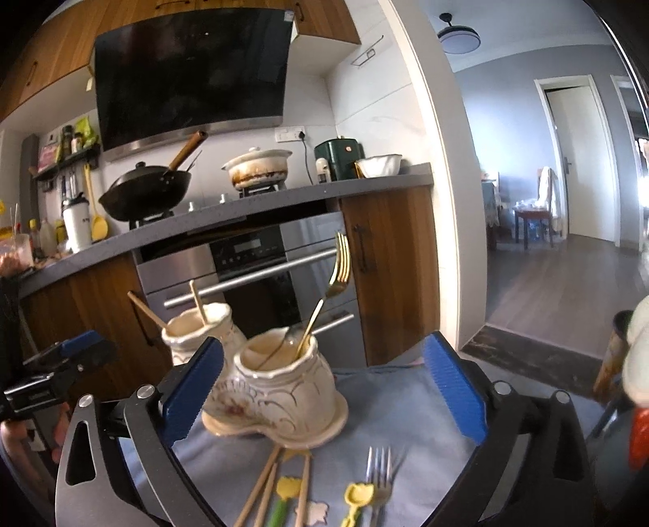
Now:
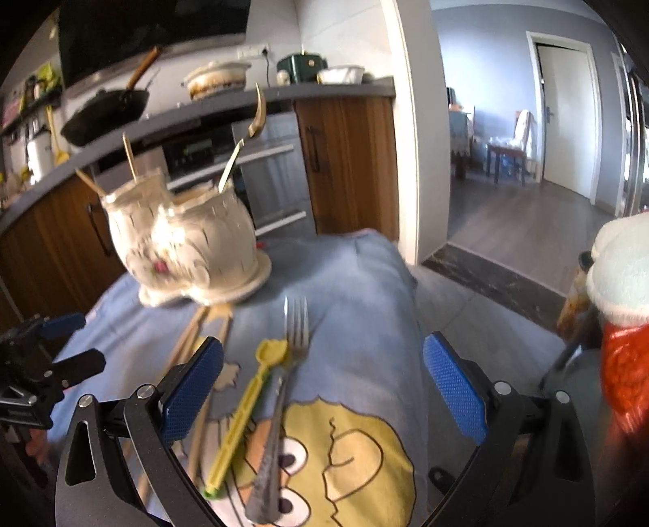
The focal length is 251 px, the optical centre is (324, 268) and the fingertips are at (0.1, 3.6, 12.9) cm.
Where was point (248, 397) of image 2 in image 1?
out of view
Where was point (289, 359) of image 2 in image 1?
[376, 499]
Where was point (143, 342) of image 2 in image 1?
[213, 469]
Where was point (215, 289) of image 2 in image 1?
[297, 436]
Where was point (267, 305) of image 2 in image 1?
[346, 445]
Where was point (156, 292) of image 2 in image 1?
[227, 426]
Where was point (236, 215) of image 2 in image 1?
[322, 374]
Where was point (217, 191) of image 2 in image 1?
[305, 357]
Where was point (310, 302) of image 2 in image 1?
[388, 444]
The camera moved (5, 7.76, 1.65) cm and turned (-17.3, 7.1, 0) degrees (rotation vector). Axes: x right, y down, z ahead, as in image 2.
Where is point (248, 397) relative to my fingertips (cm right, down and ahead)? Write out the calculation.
In image 1: out of view, so can't triangulate
Depth by eye ≈ 15.2 cm
Right of the camera ≈ -5.3 cm
Down from the camera ≈ 9.0 cm
Offset = (right, down, depth) − fingertips = (-5.3, 9.0, 15.2) − (0.1, 3.6, 12.9) = (-5.4, 5.4, 2.3) cm
Between the fingers? no
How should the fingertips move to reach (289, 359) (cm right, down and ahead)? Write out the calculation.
In image 1: (376, 499)
Lens distortion: too large to triangulate
Depth by eye ≈ 18.3 cm
Right of the camera ≈ -2.7 cm
Down from the camera ≈ 7.0 cm
Offset = (right, down, depth) − fingertips = (-2.7, 7.0, 18.3) − (0.1, 3.6, 12.9) = (-2.8, 3.4, 5.4) cm
Between the fingers? no
